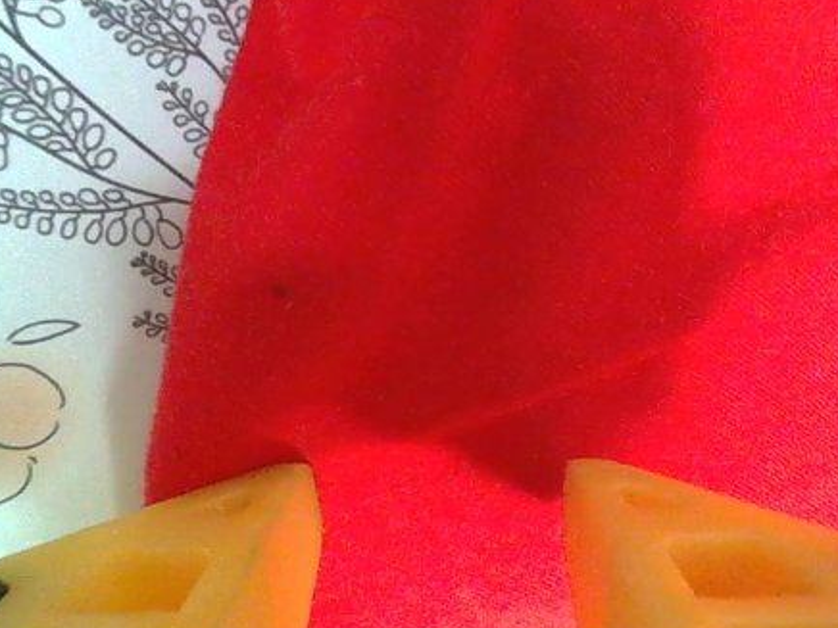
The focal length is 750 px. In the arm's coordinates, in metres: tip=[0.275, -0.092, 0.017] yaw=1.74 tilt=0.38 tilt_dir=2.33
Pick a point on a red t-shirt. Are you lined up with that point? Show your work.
Red t-shirt: pixel (610, 85)
Going straight down, the gripper lands at: (435, 489)
Offset right in the image ~ 0.022 m
Offset up in the image ~ 0.049 m
Image right, in the arm's axes = (cos(yaw), sin(yaw)) = (cos(1.74), sin(1.74)) = (-0.168, 0.986)
Image up, in the arm's axes = (-sin(yaw), cos(yaw)) = (-0.986, -0.168)
Move = offset right * image right + offset up * image up = 0.022 * (-0.168, 0.986) + 0.049 * (-0.986, -0.168) = (-0.052, 0.013) m
Target = tip + move = (0.275, -0.092) + (-0.052, 0.013) = (0.223, -0.079) m
Length of the move = sqrt((-0.052)**2 + 0.013**2) = 0.054 m
Lined up (within 0.02 m)? 0.054 >= 0.02, so no
